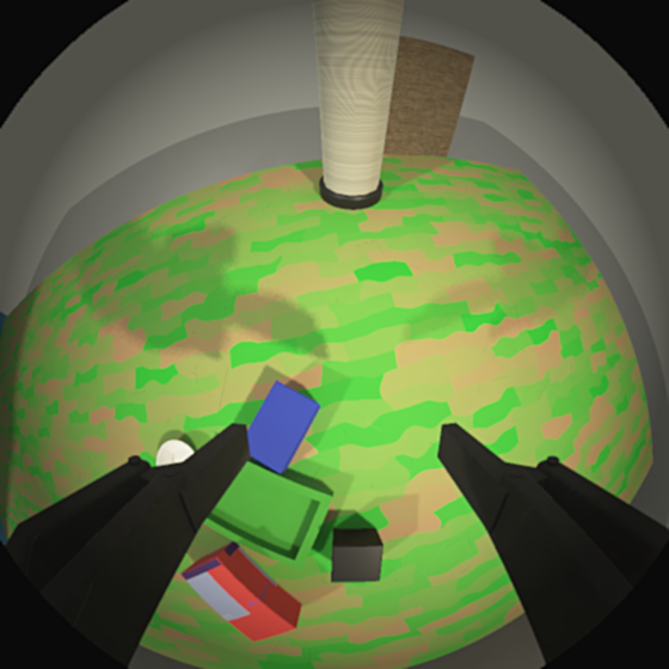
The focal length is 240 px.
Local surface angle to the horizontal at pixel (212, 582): 0 deg
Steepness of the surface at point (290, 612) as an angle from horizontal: 90 deg
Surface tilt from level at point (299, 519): 0 deg
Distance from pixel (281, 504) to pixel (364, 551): 77 millimetres
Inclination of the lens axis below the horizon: 68 deg
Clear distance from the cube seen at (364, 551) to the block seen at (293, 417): 66 millimetres
